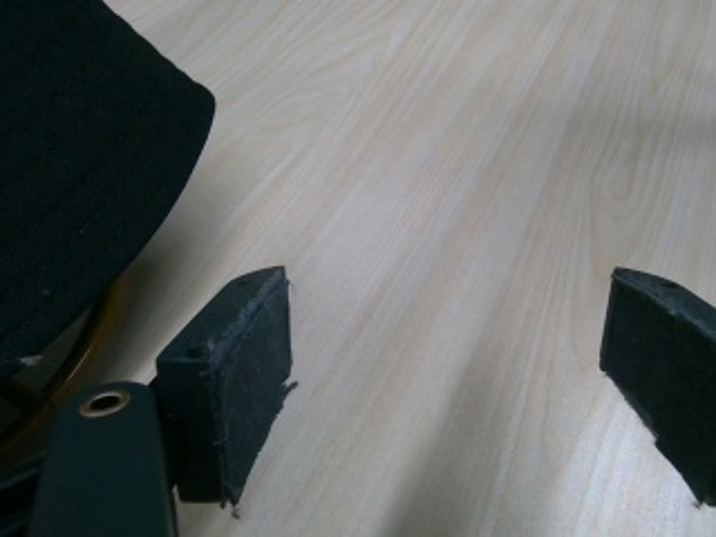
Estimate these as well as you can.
Input: Any idea how far the spot at (238, 374) is from the spot at (126, 99)? In inches, please. A rough figure will do. Digits only.
Output: 4
Input: Depth reading at the tabletop @ (513, 135)? In inches, please. A rough figure will do. Digits only.
Output: 10
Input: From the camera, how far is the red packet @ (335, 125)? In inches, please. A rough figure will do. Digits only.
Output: not in view
Input: which is nearer, the spot at (381, 352) or the spot at (616, 79)
Output: spot at (381, 352)
